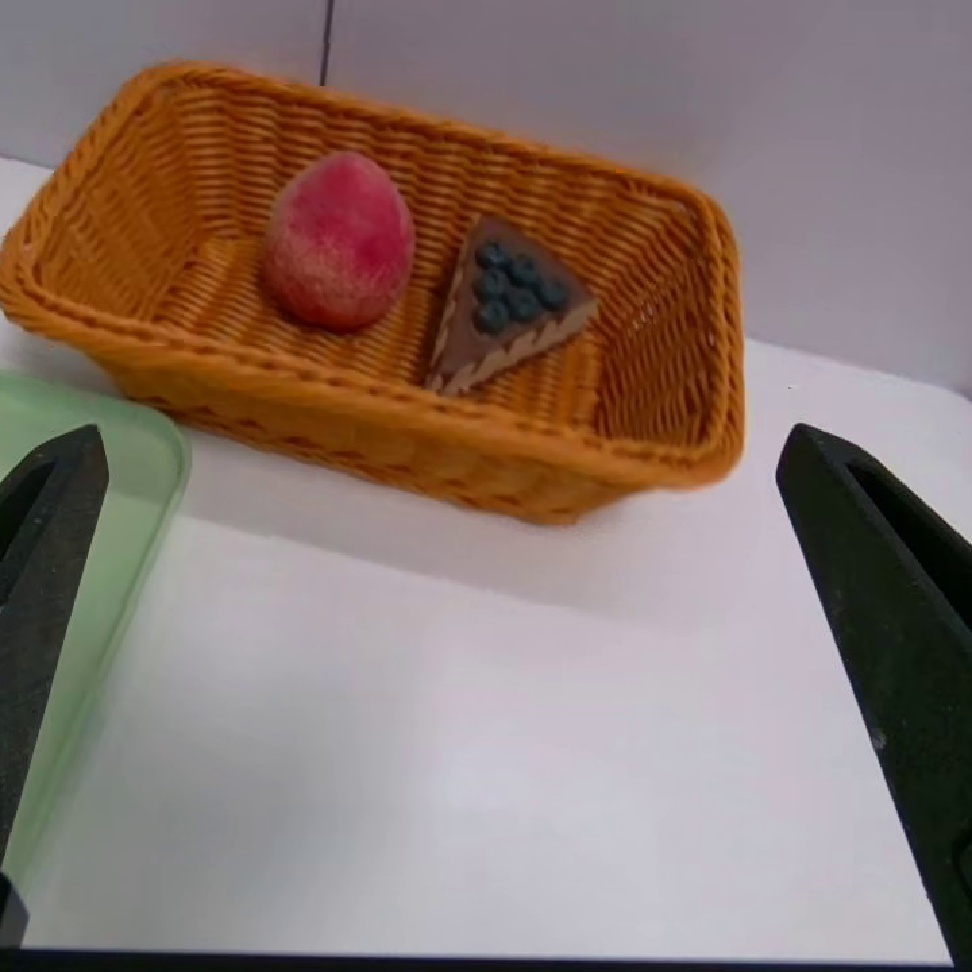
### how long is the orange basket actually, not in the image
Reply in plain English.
Lengthwise, the orange basket comes in at around 30.0 centimetres.

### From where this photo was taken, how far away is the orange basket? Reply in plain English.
The depth at the orange basket is 35.7 centimetres.

